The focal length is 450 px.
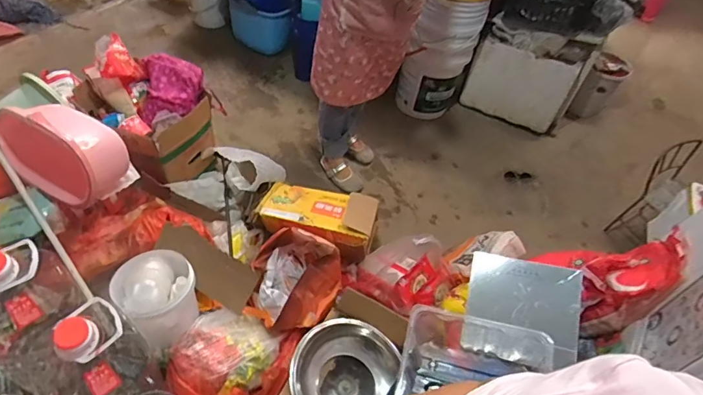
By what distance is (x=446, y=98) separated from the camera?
6.473ft

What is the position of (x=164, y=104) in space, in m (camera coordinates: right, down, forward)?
(-0.653, -0.327, 1.522)

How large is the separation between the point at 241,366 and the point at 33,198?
0.808 meters

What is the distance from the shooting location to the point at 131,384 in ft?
4.087

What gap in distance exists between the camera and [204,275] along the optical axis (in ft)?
4.390

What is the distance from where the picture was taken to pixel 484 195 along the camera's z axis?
6.303 feet

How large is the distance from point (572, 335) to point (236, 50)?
1.853 meters

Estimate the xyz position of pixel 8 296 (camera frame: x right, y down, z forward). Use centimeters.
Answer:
(-78.2, 22.7, 96.7)

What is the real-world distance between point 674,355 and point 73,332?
1.176m

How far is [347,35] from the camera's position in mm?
1334

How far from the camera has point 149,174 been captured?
57.08 inches

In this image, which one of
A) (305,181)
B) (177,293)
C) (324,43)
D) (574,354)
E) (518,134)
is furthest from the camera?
(518,134)

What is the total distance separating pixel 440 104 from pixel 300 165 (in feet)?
2.154

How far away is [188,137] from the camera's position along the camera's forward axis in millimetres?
1545

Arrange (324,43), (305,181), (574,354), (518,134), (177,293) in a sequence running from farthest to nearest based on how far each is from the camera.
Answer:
(518,134) > (305,181) > (324,43) > (177,293) > (574,354)

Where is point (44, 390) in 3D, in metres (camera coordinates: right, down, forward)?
(-0.859, 0.540, 1.201)

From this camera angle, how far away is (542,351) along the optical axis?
42.26 inches

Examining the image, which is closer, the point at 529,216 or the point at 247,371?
the point at 247,371

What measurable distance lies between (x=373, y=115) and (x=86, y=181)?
46.89 inches

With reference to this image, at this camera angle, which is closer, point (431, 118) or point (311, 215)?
point (311, 215)

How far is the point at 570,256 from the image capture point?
125.8 cm

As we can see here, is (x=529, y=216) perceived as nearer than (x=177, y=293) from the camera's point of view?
No

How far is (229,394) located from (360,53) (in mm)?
1029
